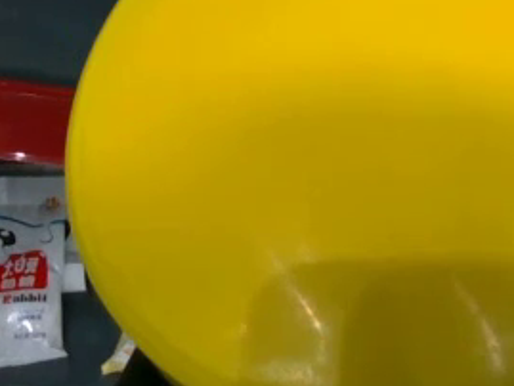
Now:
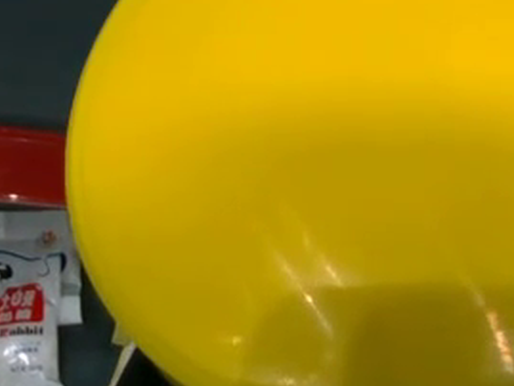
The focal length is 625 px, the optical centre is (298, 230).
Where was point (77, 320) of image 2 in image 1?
[81, 287]
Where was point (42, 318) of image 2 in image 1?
[46, 285]
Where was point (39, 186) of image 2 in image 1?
[45, 144]
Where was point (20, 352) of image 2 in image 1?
[23, 319]
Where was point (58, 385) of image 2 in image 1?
[62, 352]
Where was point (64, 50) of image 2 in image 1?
[67, 1]
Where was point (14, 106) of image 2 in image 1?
[15, 58]
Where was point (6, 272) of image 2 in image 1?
[9, 238]
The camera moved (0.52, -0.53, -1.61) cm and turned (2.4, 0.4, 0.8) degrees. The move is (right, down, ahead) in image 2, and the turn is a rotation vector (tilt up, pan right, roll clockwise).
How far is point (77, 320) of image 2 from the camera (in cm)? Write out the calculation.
Same point in image 1: (81, 287)
Lens distortion: small
Corrected for the turn = (81, 287) rotated by (-2.4, -0.4, -0.8) degrees = (76, 317)
Shift in y = 317 − 320 = -3 px, too small to triangulate
Estimated depth ≈ 69.6 cm
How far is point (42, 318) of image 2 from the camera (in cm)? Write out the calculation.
Same point in image 1: (46, 285)
Lens distortion: small
Corrected for the turn = (46, 285) rotated by (-2.4, -0.4, -0.8) degrees = (41, 315)
Shift in y = 315 − 318 = -3 px, too small to triangulate
Estimated depth ≈ 67.4 cm
